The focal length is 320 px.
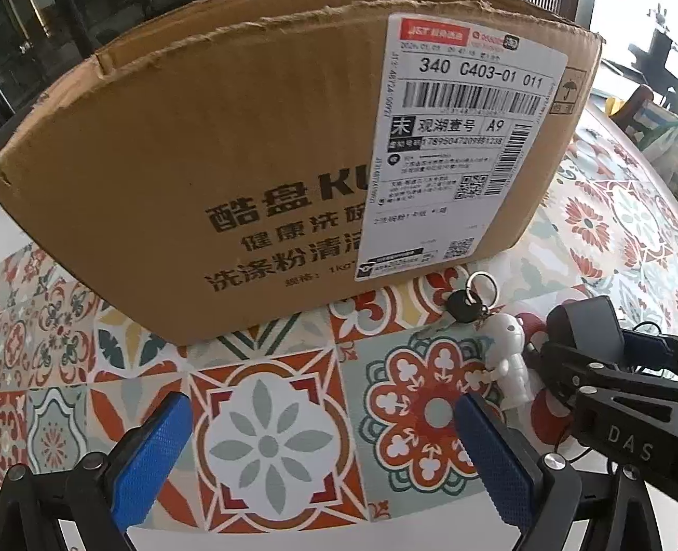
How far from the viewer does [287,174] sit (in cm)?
9.6

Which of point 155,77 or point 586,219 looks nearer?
point 155,77

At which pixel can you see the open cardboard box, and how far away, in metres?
(234, 169), 0.088 metres

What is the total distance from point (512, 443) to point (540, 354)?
11.4 cm

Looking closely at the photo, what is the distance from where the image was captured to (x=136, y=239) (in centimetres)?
9.5

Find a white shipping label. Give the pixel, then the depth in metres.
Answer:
(452, 159), 0.109 metres

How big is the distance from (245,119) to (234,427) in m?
0.152

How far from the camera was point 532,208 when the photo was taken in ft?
0.509

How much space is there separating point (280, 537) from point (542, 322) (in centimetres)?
19.9

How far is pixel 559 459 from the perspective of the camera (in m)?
0.061

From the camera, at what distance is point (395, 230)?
138 mm

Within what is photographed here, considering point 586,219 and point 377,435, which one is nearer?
point 377,435

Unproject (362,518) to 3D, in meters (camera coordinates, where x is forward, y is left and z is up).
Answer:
(0.126, -0.014, -0.121)

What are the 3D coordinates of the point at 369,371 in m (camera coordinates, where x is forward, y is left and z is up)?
(0.167, -0.017, -0.052)

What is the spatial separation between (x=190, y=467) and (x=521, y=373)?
0.613 feet

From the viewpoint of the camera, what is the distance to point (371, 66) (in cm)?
7.2

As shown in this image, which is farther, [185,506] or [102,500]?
[185,506]

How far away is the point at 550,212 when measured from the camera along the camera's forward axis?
0.713 feet

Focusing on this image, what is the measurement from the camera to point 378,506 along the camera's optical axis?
0.424ft
